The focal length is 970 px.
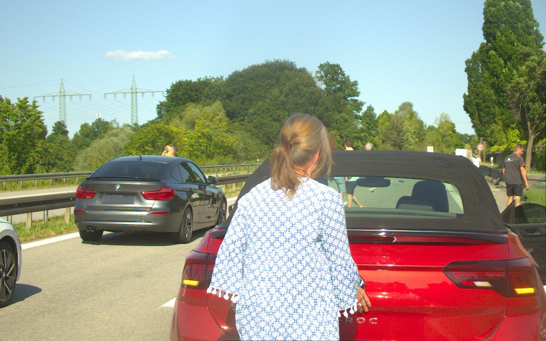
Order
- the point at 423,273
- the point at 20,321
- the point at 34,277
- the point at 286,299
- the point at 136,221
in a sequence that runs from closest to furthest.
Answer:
the point at 286,299 < the point at 423,273 < the point at 20,321 < the point at 34,277 < the point at 136,221

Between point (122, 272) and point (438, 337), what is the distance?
883 cm

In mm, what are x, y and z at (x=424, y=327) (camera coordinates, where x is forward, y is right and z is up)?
(4014, 632, -658)

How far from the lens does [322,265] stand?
144 inches

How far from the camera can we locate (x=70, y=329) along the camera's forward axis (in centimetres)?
832

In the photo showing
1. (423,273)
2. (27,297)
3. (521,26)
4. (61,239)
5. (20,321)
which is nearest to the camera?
(423,273)

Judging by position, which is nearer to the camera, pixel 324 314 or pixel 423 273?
pixel 324 314

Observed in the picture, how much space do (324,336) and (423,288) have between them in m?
0.64

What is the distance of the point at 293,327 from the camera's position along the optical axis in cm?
351

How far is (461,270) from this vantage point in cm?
404

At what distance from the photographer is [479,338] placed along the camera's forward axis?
3993 millimetres

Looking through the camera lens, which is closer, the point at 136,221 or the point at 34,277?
the point at 34,277

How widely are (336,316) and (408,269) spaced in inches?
19.5

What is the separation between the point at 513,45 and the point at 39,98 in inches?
1375

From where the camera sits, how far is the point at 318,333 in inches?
140

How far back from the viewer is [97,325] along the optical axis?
8.59 m

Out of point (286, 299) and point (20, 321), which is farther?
point (20, 321)

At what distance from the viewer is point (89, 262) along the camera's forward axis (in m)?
13.2

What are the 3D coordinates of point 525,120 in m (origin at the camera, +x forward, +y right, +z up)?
(60.11, 15.72, 2.83)

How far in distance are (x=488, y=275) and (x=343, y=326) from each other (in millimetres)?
650

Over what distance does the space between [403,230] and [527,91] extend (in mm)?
47644

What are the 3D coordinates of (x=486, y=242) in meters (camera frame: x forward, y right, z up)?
(4.32, 0.95, -0.33)

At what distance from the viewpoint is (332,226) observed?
3623 mm
